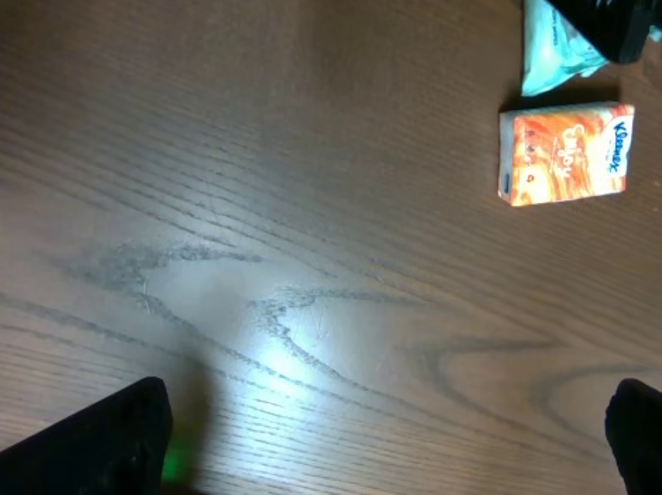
Operator: Does the orange-red packet at [563, 143] fit in 10 centimetres of space side to side? Return a boolean.
Robot: True
Operator: Please estimate the real-world length of the orange-red packet at [563, 143], taking its longest visible dimension. I need it in cm. Digits only.
Robot: 7.7
